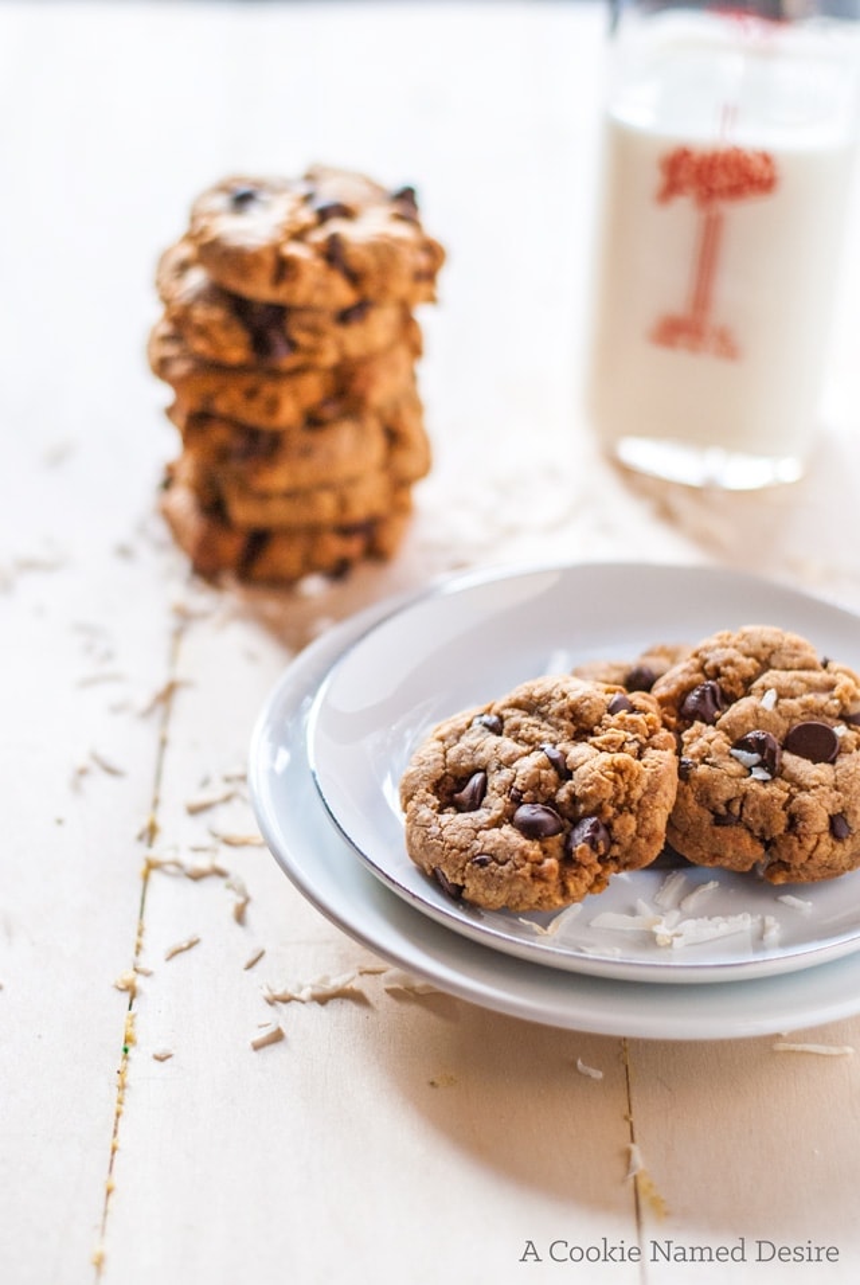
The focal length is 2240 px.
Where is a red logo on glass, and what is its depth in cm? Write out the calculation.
Pixel: (711, 206)
Endpoints: (692, 351), (719, 147)
Size in the image = sqrt((719 - 692)**2 + (351 - 147)**2) = 206 px
Physical size ~ 6.4 cm
Depth = focal length * physical size / size in the image = 2240 * 6.4 / 206 = 69.6 cm
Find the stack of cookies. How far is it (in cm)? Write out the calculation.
Pixel: (293, 372)
Endpoints: (277, 578), (309, 171)
Size in the image = sqrt((309 - 277)**2 + (578 - 171)**2) = 408 px
Physical size ~ 11.9 cm
Depth = focal length * physical size / size in the image = 2240 * 11.9 / 408 = 65.3 cm
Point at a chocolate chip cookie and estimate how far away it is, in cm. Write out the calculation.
Pixel: (540, 795)
Endpoints: (406, 843), (672, 746)
Size in the image = sqrt((672 - 406)**2 + (843 - 746)**2) = 283 px
Physical size ~ 6.5 cm
Depth = focal length * physical size / size in the image = 2240 * 6.5 / 283 = 51.4 cm
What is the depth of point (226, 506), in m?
0.687
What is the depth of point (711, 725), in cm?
53.6
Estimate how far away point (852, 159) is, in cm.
69.3
